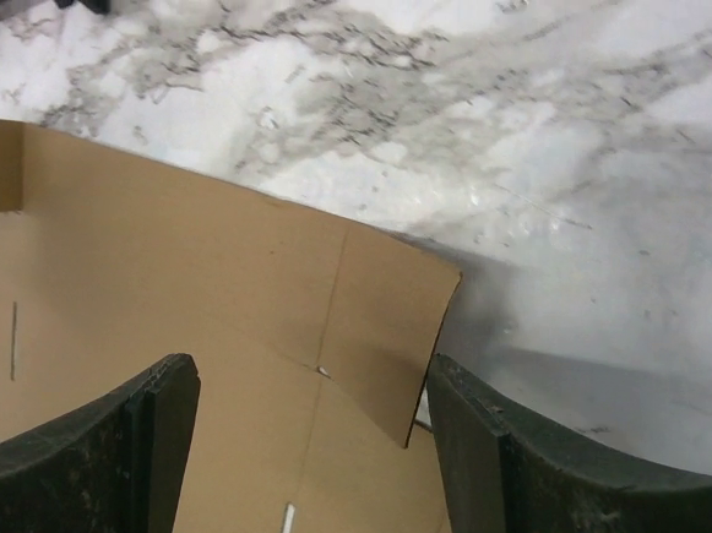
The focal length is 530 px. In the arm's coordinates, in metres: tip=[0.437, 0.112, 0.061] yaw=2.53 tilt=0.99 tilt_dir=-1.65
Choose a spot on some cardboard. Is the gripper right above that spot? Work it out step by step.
Cardboard: pixel (125, 262)
Going straight down, the gripper lands at: (391, 345)
Offset right in the image ≈ -0.159 m
Offset up in the image ≈ 0.029 m
Image right, in the arm's axes = (cos(yaw), sin(yaw)) = (cos(2.53), sin(2.53)) = (-0.819, 0.574)
Image up, in the arm's axes = (-sin(yaw), cos(yaw)) = (-0.574, -0.819)
Move = offset right × image right + offset up × image up = -0.159 × (-0.819, 0.574) + 0.029 × (-0.574, -0.819) = (0.114, -0.115) m
Target = tip + move = (0.437, 0.112) + (0.114, -0.115) = (0.551, -0.003) m
Length of the move = √(0.114² + (-0.115)²) = 0.162 m
Lined up (within 0.02 m)? 0.162 ≥ 0.02, so no
